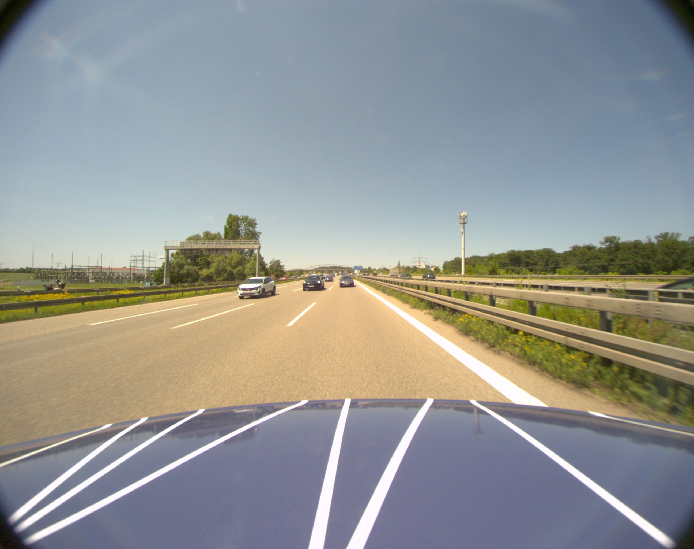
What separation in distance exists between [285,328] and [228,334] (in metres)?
1.67

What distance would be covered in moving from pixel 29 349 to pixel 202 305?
9011mm

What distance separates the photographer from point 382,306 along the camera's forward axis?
1208 cm

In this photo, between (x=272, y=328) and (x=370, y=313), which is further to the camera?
(x=370, y=313)

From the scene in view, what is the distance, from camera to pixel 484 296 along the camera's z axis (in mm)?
5936

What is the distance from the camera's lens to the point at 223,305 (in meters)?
14.9

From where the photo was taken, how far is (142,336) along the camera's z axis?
24.4ft

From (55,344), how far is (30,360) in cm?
175

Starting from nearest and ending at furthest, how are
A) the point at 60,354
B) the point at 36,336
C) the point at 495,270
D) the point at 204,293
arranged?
the point at 60,354
the point at 36,336
the point at 204,293
the point at 495,270

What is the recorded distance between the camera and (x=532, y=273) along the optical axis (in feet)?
140

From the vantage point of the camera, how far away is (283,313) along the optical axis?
1105 centimetres

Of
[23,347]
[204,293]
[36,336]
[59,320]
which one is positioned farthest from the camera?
[204,293]

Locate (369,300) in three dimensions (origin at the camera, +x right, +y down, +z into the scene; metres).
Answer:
(1.31, 1.41, 15.11)

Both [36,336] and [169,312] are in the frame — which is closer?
[36,336]

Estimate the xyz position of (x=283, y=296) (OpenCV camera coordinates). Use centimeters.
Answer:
(-544, 159, 2041)

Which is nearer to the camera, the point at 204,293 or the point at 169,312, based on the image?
the point at 169,312

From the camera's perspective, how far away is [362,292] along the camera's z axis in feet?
69.6

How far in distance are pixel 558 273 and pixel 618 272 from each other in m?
7.27

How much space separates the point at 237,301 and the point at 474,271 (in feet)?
193

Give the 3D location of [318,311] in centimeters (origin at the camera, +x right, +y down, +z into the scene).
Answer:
(-137, 158, 1121)

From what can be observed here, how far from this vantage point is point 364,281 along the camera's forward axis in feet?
132

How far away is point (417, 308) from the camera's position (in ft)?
33.6

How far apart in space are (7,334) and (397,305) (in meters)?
14.8
